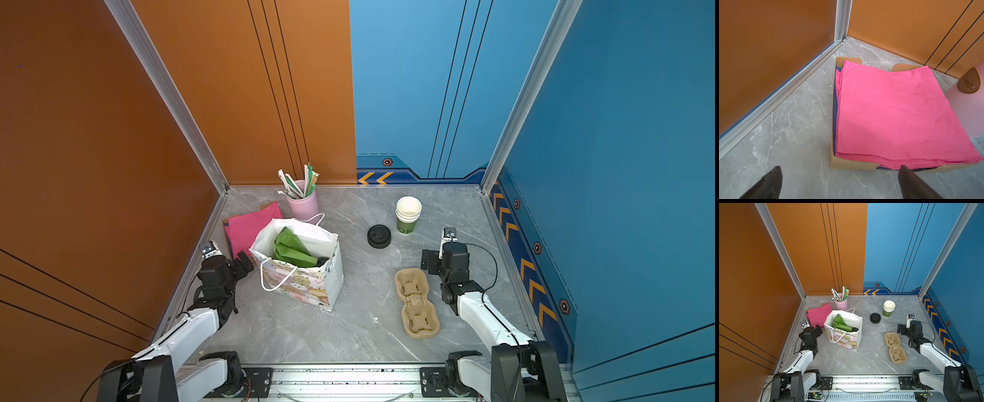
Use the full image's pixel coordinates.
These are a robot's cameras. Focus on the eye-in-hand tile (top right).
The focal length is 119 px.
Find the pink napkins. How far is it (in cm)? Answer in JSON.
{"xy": [895, 114], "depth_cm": 21.3}
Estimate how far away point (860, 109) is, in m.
0.21
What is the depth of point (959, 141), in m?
0.18
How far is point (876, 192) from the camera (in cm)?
17.9
